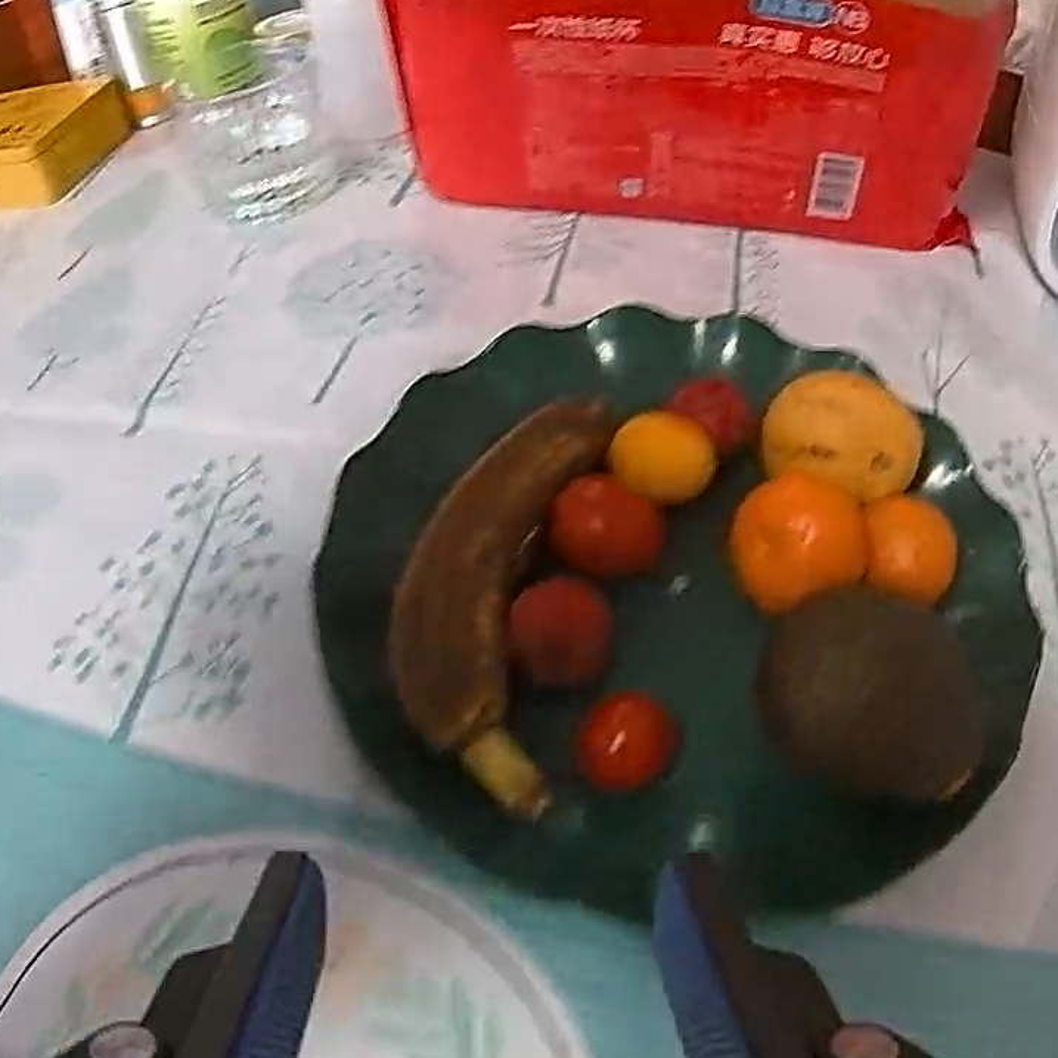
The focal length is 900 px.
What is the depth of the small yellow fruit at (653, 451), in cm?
30.0
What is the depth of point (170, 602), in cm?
31.6
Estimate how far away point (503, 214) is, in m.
0.426
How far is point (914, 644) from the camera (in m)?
0.220
